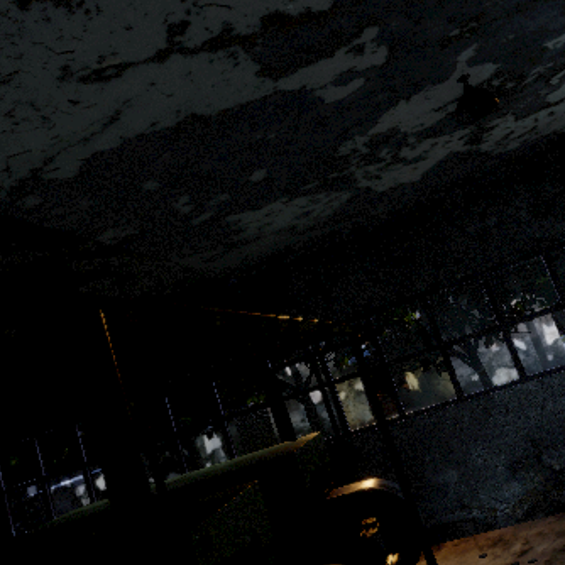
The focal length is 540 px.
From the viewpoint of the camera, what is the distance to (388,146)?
314 inches

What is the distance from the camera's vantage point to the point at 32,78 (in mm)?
4289

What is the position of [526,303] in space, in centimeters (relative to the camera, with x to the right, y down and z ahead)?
(702, 61, 1523)

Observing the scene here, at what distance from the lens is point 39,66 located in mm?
4189

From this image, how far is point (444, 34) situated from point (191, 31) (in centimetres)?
270

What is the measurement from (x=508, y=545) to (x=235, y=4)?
1014 cm

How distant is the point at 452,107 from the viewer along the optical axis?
7335 mm

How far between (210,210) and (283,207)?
1.44 metres

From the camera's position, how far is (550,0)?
5.51 m

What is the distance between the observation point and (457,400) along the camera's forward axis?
37.1 feet

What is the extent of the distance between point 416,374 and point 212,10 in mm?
31492

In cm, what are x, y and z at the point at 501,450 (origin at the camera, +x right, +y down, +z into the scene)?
(454, 347, 1094)

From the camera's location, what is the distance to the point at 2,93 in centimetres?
435

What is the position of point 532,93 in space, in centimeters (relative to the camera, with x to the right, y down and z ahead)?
(363, -273, 776)

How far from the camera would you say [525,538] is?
9.91m

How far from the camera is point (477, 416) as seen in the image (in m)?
11.1

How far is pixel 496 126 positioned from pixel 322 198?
3.03 m

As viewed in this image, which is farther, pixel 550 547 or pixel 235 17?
pixel 550 547

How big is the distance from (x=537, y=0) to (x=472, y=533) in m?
9.83
